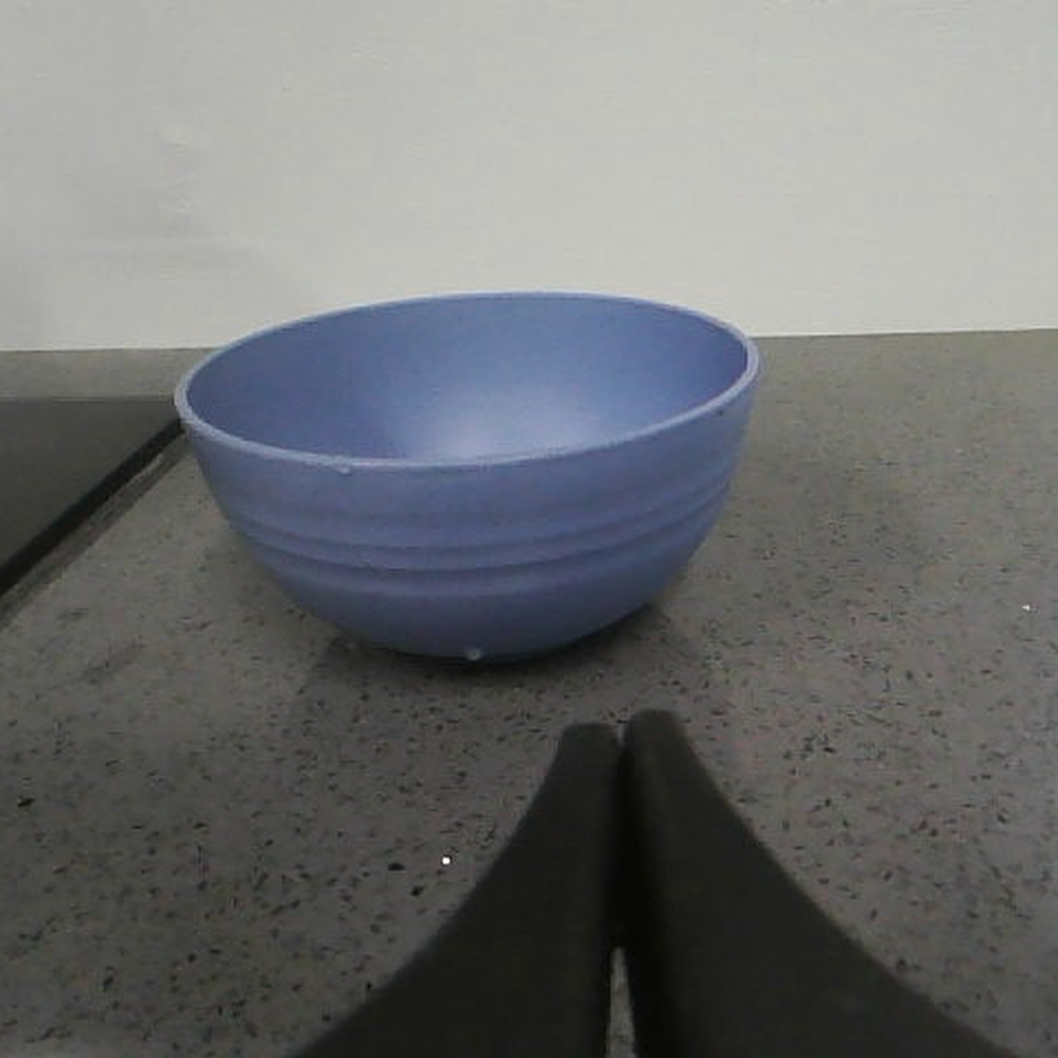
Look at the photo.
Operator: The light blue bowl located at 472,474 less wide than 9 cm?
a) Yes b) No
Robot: b
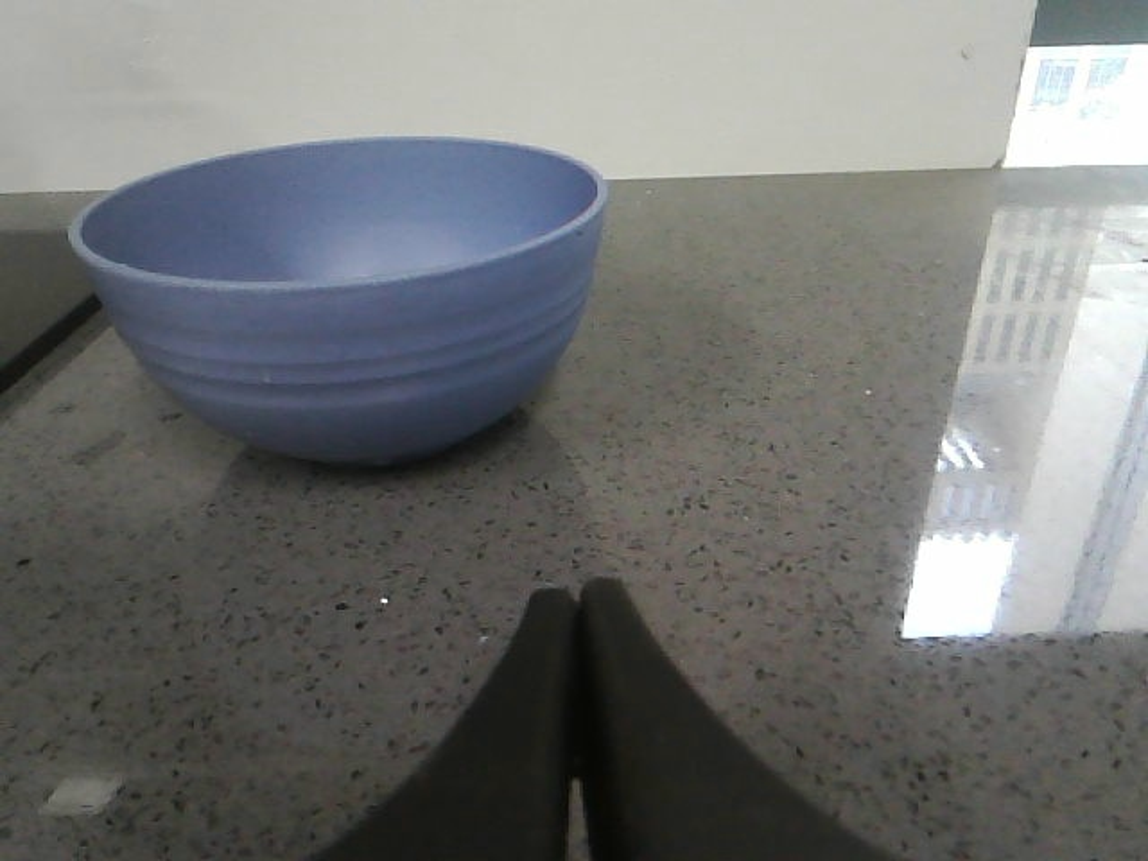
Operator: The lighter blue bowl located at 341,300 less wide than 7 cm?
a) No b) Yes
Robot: a
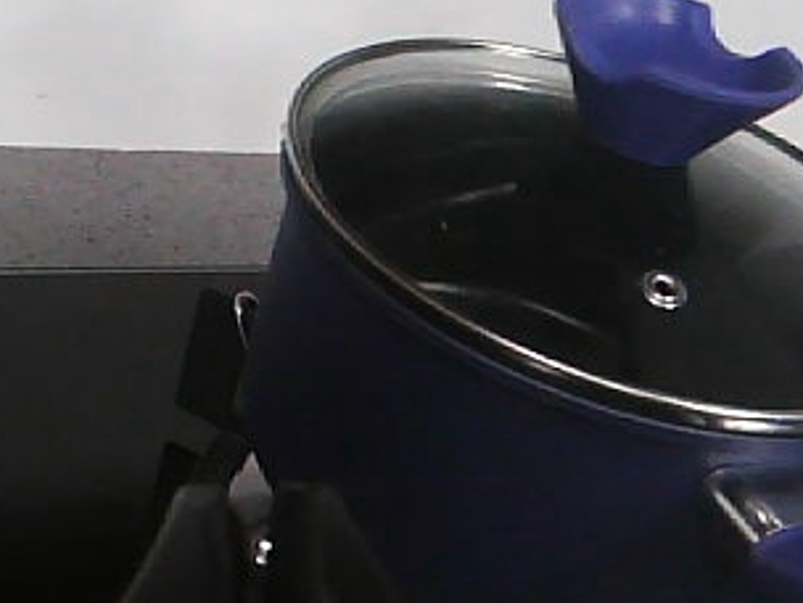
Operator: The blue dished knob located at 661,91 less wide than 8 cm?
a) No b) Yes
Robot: b
